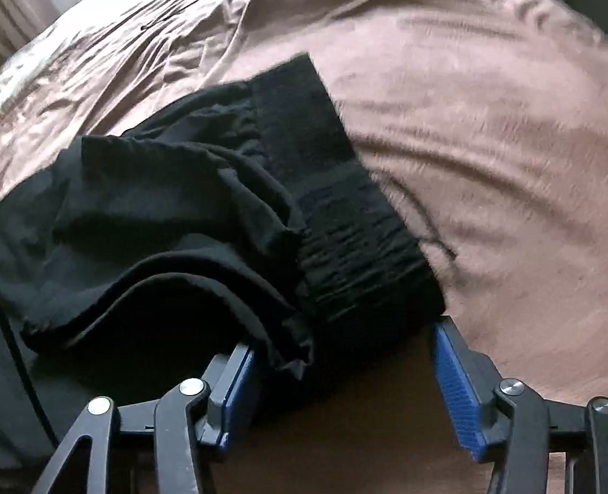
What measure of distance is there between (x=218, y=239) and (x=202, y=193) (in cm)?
2.5

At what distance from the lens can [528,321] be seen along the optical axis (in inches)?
4.90

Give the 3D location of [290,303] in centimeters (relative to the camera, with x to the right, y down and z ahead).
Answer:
(-0.5, 2.1, 12.4)

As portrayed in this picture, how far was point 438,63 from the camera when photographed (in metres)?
0.217

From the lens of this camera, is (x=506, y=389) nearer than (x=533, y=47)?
Yes

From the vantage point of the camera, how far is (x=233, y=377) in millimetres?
85

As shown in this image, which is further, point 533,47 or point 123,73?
point 123,73

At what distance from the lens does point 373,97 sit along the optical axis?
0.215 meters

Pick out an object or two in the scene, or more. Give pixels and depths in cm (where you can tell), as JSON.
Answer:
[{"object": "gathered elastic waistband", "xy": [349, 228], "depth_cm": 12.9}, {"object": "black cable", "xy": [1, 305]}]

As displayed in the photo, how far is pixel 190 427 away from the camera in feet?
0.220

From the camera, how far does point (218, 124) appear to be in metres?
0.182

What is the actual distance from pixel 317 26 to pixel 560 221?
0.284m

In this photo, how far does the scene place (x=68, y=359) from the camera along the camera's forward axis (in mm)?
141

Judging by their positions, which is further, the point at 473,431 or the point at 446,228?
the point at 446,228

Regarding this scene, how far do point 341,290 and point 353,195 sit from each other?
42mm

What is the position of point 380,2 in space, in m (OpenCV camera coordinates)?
(0.071, -0.255, 0.287)

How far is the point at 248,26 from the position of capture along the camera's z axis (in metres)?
0.315

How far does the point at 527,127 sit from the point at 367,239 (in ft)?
0.459
